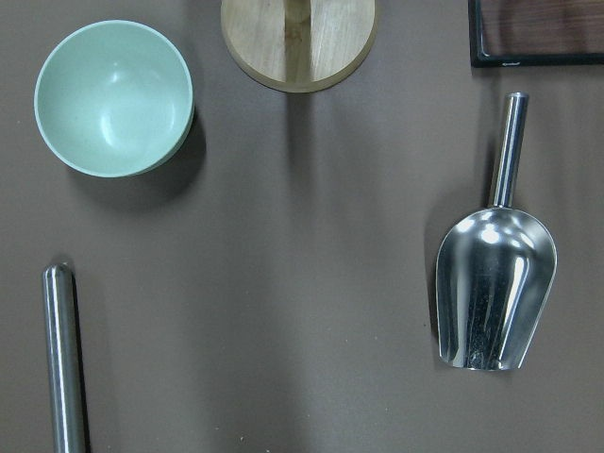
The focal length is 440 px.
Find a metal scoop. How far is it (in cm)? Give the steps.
Pixel: (495, 263)
Edges: (461, 220), (555, 252)
Apparent span = √((555 - 461)² + (252 - 220)²) = 99 px
Real span ≈ 7.8 cm
Distance = focal length · real span / apparent span = 440 · 7.8 / 99 = 34.7 cm
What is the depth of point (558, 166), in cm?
39.9
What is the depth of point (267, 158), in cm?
41.0
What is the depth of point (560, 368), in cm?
38.8
